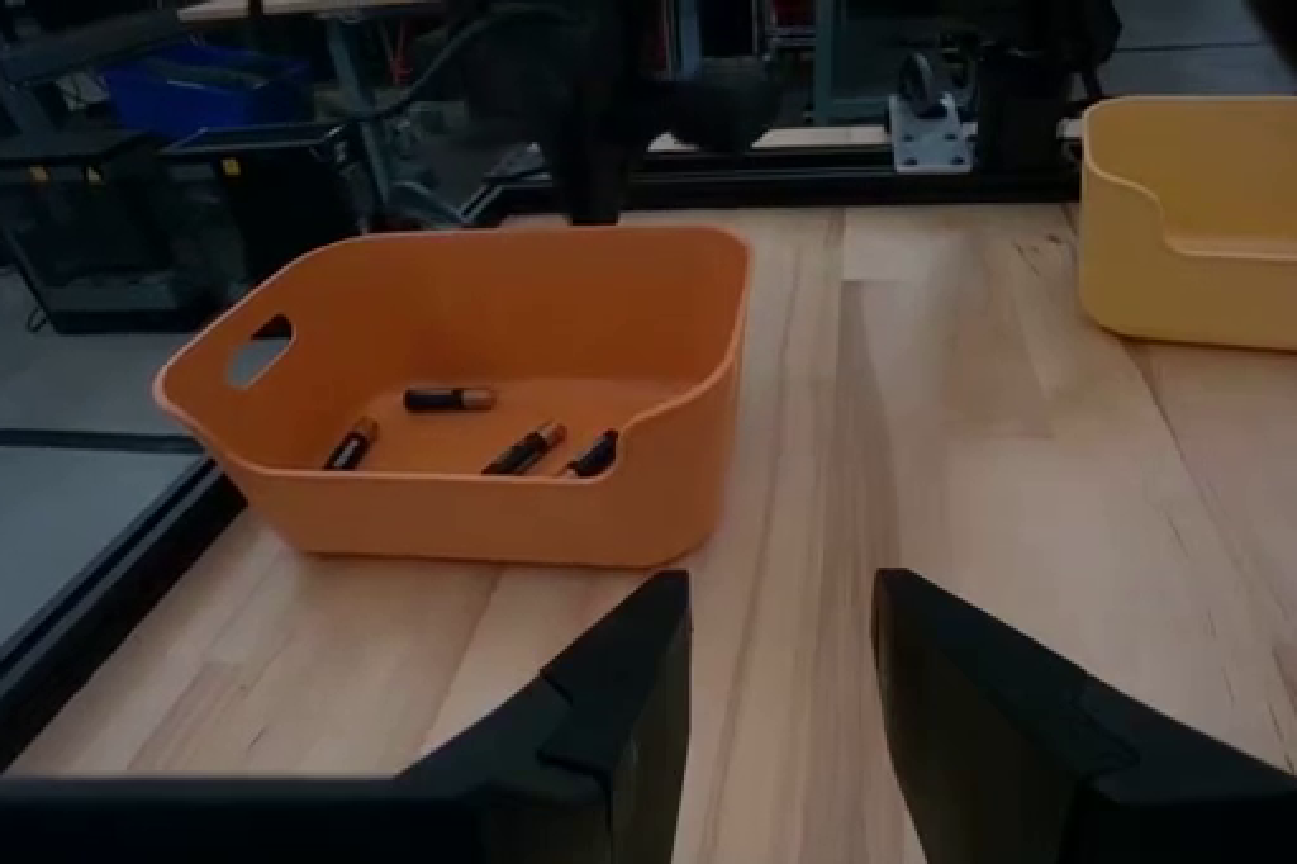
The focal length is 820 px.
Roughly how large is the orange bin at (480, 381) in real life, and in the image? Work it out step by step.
Real span ≈ 20.5 cm
Edges: (153, 388), (735, 399)
Span in the image = √((735 - 153)² + (399 - 388)²) = 582 px
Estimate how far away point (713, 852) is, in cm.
21.5
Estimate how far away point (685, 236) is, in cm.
33.7
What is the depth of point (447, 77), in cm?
39.8
